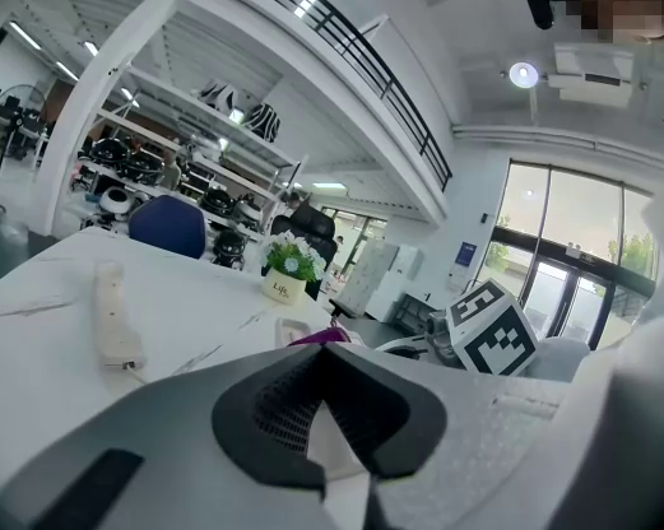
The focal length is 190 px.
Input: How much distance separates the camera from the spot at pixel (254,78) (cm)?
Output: I'd estimate 182.6 centimeters.
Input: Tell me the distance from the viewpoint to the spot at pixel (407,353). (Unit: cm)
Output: Approximately 20.9 centimeters.
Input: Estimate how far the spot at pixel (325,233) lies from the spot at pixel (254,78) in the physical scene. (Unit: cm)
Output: Somewhere around 259.8 centimeters.
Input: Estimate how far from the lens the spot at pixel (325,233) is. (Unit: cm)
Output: That's 133.7 centimeters.
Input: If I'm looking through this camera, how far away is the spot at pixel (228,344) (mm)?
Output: 271 millimeters or so.
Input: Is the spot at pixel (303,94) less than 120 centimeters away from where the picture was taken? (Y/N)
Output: N
